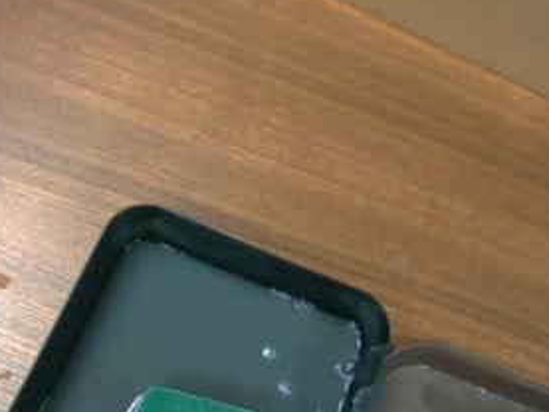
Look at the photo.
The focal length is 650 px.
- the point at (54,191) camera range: 442 mm.
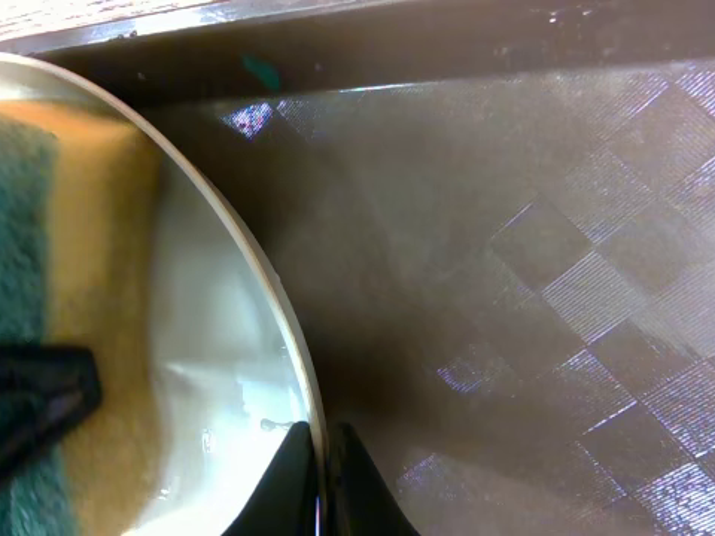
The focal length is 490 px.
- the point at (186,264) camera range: 109 mm.
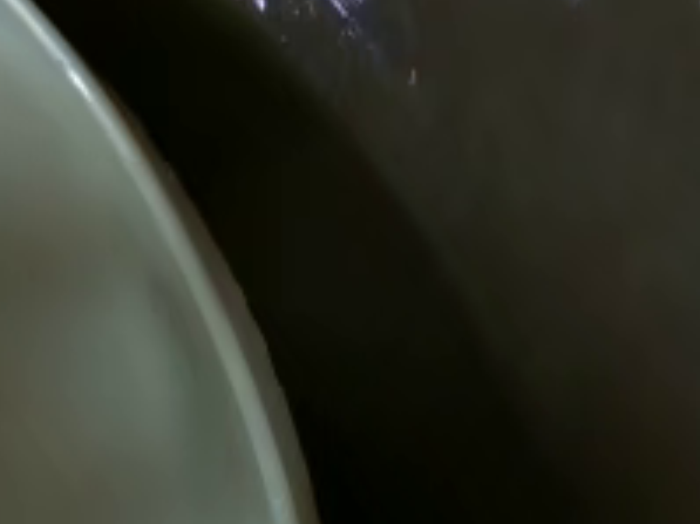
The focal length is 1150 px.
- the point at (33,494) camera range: 117 mm.
